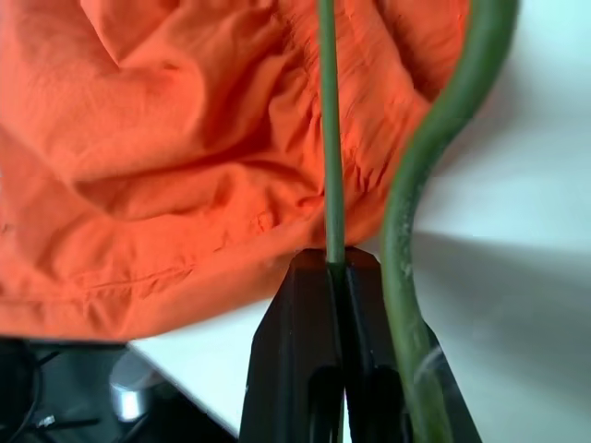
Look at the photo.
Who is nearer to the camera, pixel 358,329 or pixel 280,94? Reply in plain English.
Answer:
Pixel 358,329 is the nearer one.
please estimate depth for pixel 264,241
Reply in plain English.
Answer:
Its depth is about 0.099 m.
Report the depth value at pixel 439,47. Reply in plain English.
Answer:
0.089 m from the camera.
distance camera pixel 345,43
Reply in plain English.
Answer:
About 0.092 m.
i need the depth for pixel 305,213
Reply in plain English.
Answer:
About 0.099 m.
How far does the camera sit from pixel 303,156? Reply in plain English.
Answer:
Roughly 0.103 m from the viewpoint.
